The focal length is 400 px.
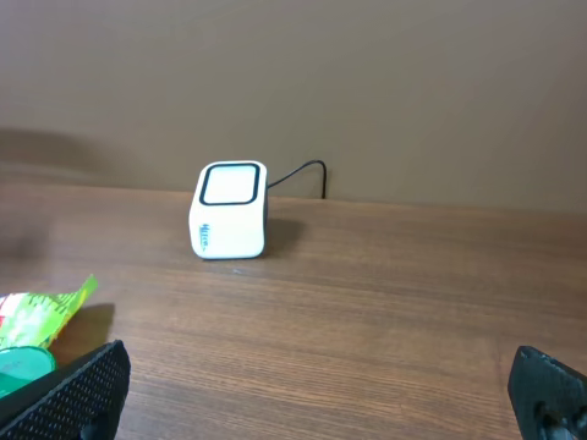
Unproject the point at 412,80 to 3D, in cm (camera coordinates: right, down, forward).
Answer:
(16.2, -19.0, 52.6)

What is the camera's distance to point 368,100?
554 mm

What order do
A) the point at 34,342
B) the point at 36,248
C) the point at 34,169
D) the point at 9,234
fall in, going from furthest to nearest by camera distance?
the point at 34,169 → the point at 9,234 → the point at 36,248 → the point at 34,342

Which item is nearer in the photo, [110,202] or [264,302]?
[264,302]

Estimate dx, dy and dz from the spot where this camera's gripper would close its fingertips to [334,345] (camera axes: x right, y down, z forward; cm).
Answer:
(3.1, 7.6, 25.5)

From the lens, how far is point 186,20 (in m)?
0.570

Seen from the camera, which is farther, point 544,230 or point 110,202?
point 110,202

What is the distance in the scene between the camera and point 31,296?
0.383m

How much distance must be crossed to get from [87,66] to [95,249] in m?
0.311

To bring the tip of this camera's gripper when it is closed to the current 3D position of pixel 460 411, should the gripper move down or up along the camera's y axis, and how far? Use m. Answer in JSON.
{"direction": "down", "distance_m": 0.105}

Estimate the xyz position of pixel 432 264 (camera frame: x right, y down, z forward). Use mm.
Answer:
(162, 52, 453)

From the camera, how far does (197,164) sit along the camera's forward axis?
0.678 metres

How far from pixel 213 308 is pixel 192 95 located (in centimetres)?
36.1

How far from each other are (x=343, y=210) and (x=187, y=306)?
278 millimetres

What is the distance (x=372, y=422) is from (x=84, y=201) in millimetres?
607

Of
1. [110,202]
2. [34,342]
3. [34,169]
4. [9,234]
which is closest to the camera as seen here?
[34,342]

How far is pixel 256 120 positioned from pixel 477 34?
0.326 metres

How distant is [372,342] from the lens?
13.74 inches

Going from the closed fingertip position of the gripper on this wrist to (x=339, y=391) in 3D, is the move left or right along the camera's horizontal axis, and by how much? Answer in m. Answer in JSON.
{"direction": "right", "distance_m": 0.030}

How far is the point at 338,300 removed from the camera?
1.332 feet

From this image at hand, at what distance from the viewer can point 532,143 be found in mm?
522

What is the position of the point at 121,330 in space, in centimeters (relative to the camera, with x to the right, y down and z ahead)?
(-16.3, 10.5, 38.8)

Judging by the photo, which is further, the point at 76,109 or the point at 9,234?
the point at 76,109

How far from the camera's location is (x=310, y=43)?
1.770ft

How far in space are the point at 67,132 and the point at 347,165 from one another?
49.4 centimetres

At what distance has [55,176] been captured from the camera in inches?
30.33

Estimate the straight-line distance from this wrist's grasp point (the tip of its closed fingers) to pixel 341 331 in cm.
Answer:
28.1
